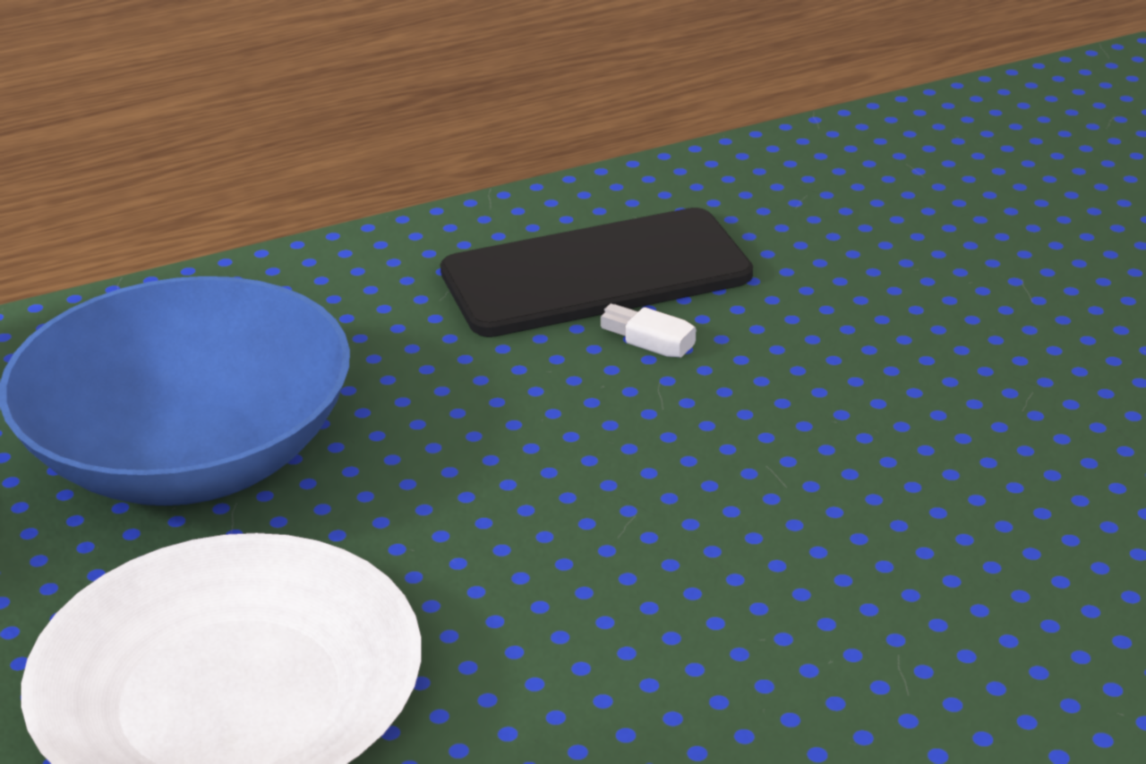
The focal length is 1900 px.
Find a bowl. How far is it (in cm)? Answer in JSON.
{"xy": [176, 387], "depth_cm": 84.4}
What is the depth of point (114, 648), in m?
0.703
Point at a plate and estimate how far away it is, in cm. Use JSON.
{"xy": [224, 657], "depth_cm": 70.5}
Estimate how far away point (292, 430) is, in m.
0.754
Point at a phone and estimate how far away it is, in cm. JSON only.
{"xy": [594, 271], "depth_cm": 91.4}
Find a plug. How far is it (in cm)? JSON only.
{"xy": [651, 330], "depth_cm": 86.5}
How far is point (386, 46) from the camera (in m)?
2.696
